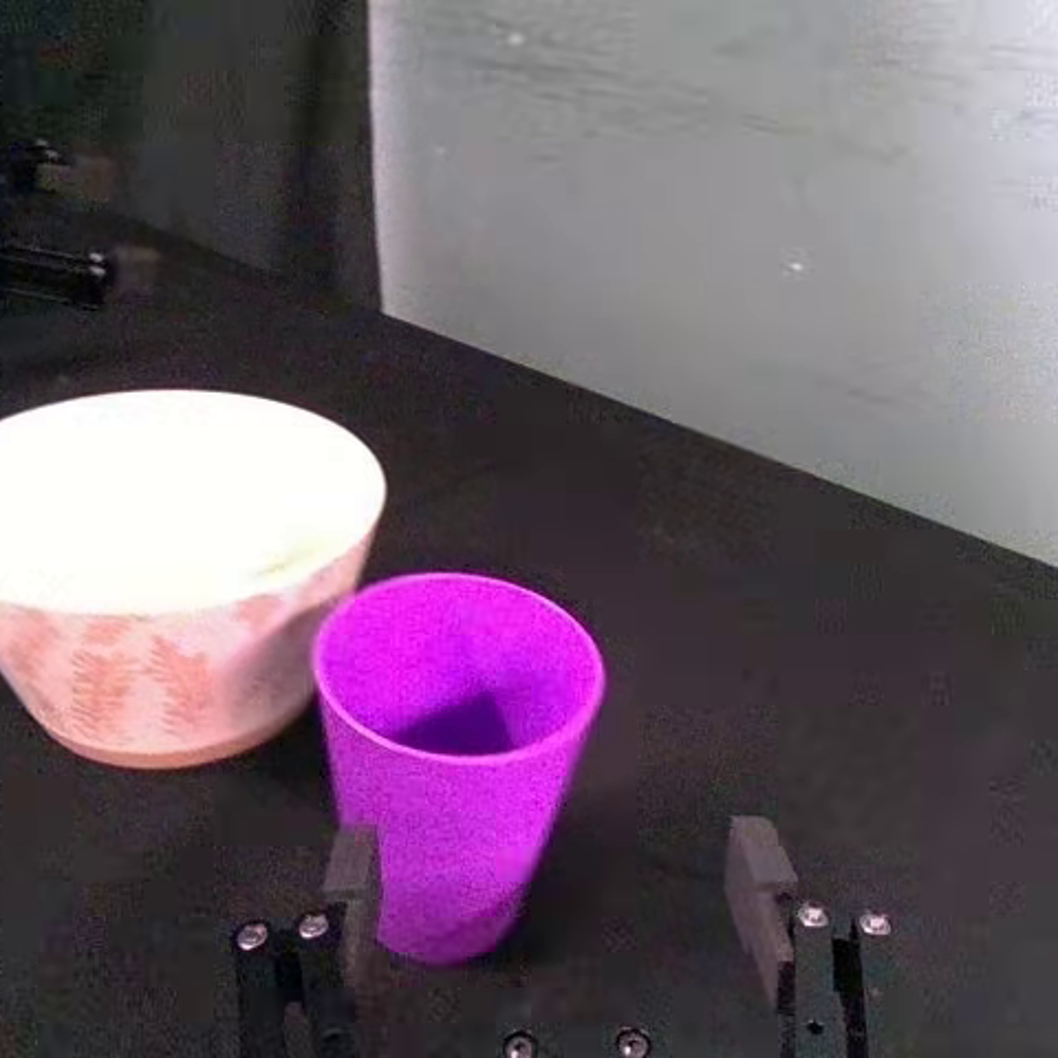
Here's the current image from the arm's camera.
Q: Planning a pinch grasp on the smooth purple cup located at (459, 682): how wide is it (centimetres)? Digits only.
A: 5.6
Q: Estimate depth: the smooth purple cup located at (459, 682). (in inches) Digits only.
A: 9.2
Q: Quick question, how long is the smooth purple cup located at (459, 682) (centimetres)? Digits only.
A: 9.3
